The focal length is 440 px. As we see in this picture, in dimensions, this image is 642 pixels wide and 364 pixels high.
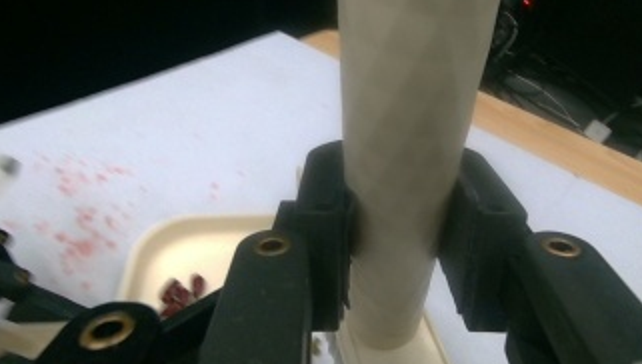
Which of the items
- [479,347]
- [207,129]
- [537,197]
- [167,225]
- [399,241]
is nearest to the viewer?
[399,241]

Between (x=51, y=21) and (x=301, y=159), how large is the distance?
0.806 m

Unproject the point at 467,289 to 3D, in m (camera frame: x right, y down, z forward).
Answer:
(0.028, 0.020, 0.081)

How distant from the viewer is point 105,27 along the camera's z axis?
988 mm

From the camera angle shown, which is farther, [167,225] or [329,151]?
[167,225]

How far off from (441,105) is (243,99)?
0.392 metres

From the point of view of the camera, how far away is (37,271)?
0.289 meters

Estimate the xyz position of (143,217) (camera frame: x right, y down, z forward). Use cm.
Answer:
(-12.7, 2.5, 32.3)

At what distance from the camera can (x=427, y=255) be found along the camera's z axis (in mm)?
96

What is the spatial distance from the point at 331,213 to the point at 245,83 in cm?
41.1

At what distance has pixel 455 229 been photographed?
0.282 ft

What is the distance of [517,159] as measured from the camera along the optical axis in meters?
0.375

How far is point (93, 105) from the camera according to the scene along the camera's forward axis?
43.4 centimetres

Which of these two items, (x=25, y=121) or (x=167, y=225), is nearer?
(x=167, y=225)

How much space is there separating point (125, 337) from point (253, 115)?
14.67 inches

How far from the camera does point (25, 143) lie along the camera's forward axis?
0.386 meters

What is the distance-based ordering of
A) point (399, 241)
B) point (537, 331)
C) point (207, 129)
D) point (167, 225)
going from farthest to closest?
point (207, 129)
point (167, 225)
point (399, 241)
point (537, 331)

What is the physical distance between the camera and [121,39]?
3.372 ft

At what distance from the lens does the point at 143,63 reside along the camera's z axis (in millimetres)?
1093

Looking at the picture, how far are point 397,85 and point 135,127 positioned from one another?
1.263ft

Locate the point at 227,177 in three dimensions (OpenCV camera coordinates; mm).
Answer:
(-74, -4, 355)

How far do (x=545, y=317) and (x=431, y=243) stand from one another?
0.034 meters

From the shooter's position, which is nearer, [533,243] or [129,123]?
[533,243]
